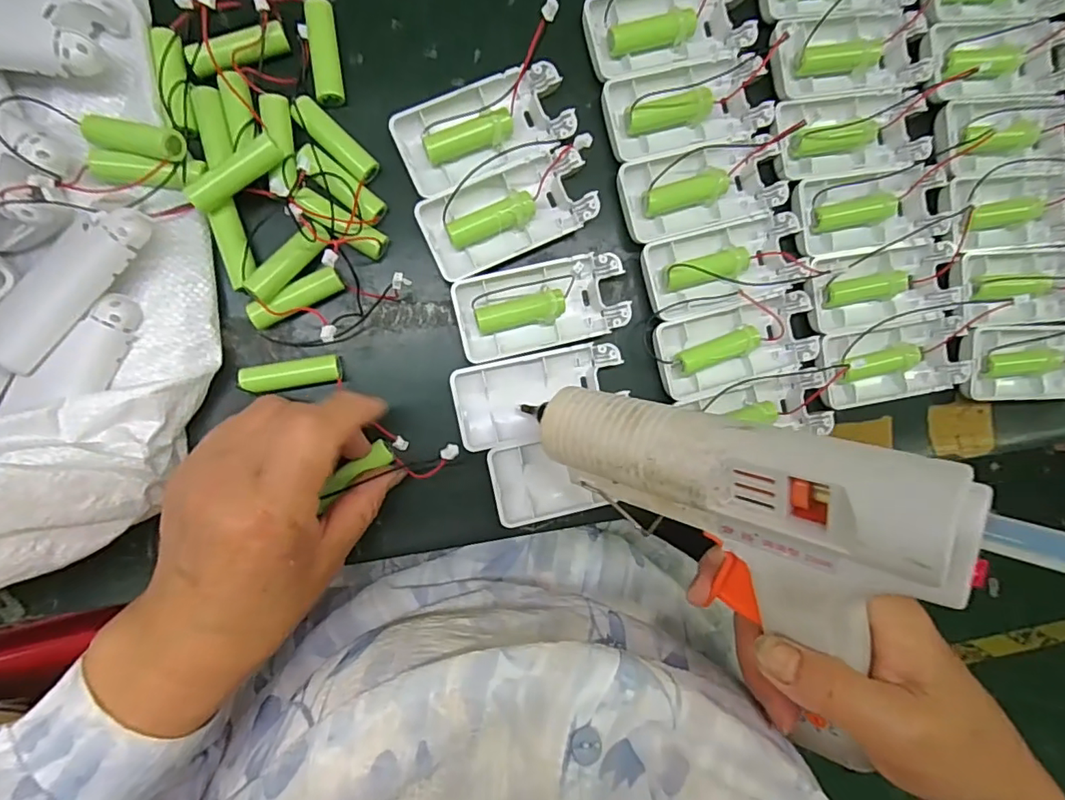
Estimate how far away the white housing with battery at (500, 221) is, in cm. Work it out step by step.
Edge pixels: (414, 215), (591, 138)
Actual size ≈ 10.6 cm
Apparent size = √((591 − 414)² + (215 − 138)²) = 193 px
Focal length ≈ 540 px
Distance from the camera = focal length × actual size ÷ apparent size = 540 × 10.6 ÷ 193 = 29.7 cm
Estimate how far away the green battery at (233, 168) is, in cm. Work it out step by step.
Edge pixels: (192, 205), (276, 143)
Actual size ≈ 5.2 cm
Apparent size = √((276 − 192)² + (205 − 143)²) = 104 px
Distance from the camera = focal length × actual size ÷ apparent size = 540 × 5.2 ÷ 104 = 27.0 cm
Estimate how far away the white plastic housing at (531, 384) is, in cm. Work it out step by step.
Edge pixels: (452, 396), (623, 360)
Actual size ≈ 9.9 cm
Apparent size = √((623 − 452)² + (396 − 360)²) = 175 px
Distance from the camera = focal length × actual size ÷ apparent size = 540 × 9.9 ÷ 175 = 30.5 cm
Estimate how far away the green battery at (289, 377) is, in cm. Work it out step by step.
Edge pixels: (237, 383), (342, 367)
Actual size ≈ 5.6 cm
Apparent size = √((342 − 237)² + (383 − 367)²) = 106 px
Distance from the camera = focal length × actual size ÷ apparent size = 540 × 5.6 ÷ 106 = 28.5 cm
